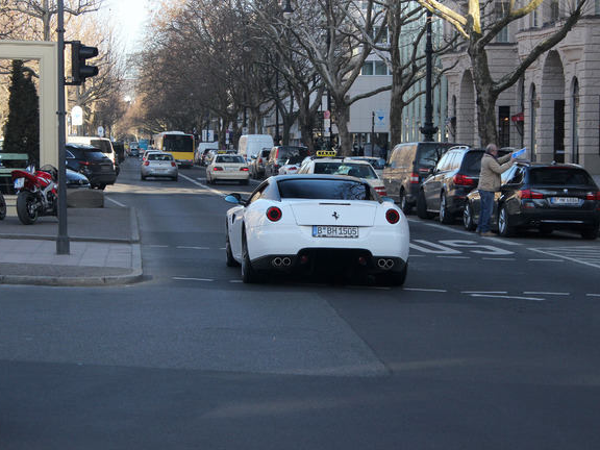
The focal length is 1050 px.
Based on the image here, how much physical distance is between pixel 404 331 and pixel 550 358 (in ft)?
5.00

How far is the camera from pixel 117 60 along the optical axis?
77595 mm

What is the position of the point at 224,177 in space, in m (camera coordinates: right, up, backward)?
(-3.46, 2.17, -48.40)

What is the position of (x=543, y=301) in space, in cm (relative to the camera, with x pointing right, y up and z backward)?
(260, -82, -1126)

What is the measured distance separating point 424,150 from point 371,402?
2083 centimetres

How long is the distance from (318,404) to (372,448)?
3.28 feet

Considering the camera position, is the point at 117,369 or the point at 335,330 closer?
the point at 117,369

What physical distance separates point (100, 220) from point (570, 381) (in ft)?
53.9

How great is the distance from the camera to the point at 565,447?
17.9 feet

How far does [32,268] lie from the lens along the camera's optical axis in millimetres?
12773

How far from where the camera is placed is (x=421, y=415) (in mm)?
6132

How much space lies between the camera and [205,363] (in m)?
7.63

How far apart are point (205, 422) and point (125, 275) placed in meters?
6.69

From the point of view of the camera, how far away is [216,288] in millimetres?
11983

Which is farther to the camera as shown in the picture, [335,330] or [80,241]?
[80,241]

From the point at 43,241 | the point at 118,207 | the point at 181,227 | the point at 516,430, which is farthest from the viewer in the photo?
the point at 118,207

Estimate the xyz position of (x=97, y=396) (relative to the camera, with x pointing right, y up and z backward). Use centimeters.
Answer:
(-125, -106, -654)

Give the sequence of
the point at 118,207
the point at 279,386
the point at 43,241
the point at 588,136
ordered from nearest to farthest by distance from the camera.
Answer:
the point at 279,386
the point at 43,241
the point at 118,207
the point at 588,136

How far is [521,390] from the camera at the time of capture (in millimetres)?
6853

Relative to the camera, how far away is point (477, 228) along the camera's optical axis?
2123cm

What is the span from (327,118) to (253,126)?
24.5 m

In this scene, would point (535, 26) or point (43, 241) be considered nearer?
point (43, 241)

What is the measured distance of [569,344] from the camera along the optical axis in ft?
28.3
